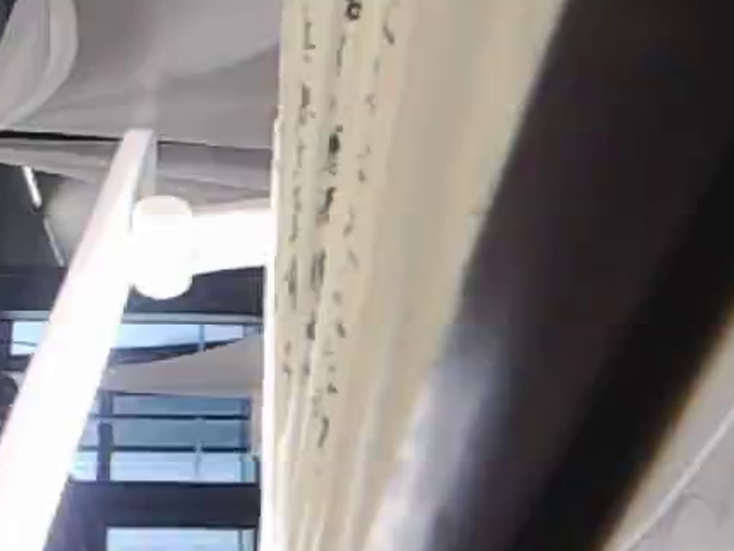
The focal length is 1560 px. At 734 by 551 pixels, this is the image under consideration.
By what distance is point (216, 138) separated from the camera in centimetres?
242.8

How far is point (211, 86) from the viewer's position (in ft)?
7.53

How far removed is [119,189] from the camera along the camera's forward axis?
0.49m

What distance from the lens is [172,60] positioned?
223.0 cm
